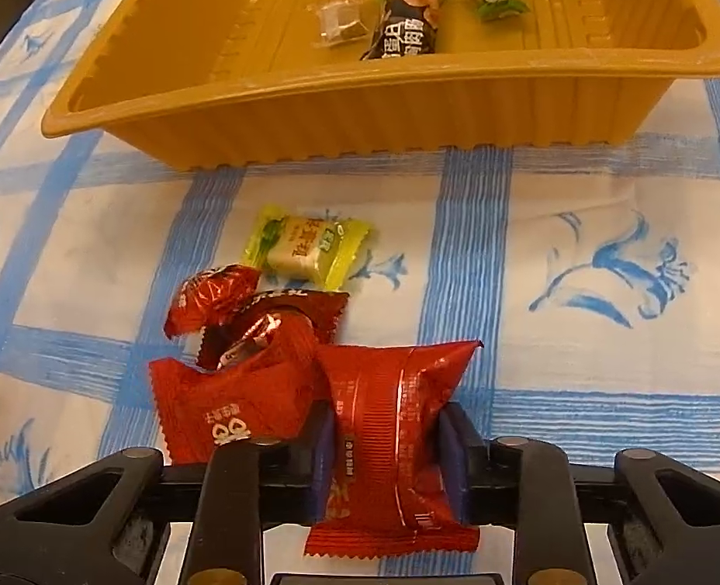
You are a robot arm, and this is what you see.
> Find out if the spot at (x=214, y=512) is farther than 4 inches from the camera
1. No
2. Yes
1
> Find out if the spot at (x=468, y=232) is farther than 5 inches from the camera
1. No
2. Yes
2
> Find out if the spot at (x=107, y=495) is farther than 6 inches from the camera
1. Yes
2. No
2
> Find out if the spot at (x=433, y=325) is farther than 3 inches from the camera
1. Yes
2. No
1
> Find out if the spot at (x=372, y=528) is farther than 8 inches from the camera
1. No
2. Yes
1
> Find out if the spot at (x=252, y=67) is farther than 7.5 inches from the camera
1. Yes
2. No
1
